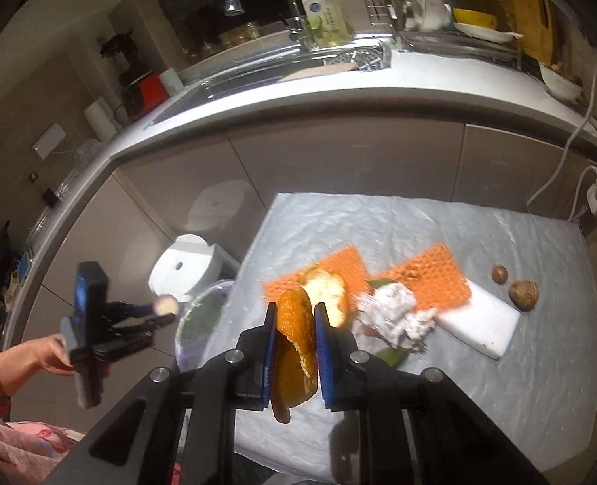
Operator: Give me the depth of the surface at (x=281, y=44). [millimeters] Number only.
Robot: 707
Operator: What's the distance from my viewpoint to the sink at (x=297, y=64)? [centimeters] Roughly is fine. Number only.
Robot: 68
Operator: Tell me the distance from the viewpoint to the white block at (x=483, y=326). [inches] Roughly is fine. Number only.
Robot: 8
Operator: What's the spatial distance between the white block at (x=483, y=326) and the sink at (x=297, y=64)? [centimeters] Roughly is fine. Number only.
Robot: 88
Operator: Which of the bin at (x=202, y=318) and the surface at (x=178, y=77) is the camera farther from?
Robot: surface at (x=178, y=77)
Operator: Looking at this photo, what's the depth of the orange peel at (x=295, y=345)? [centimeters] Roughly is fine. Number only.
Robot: 10
